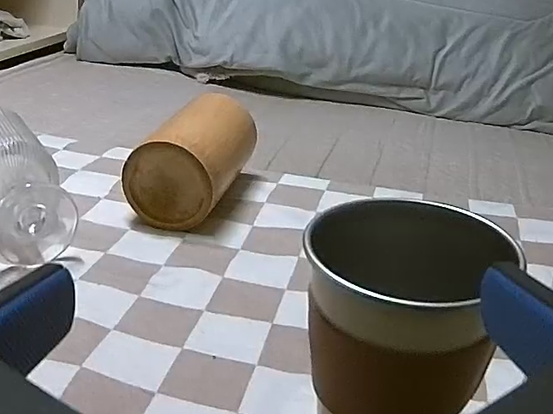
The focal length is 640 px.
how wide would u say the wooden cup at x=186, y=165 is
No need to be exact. Something like 7 cm.
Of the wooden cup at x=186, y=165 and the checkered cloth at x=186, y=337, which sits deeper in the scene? The wooden cup.
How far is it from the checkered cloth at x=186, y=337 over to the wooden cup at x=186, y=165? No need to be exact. roughly 14 cm
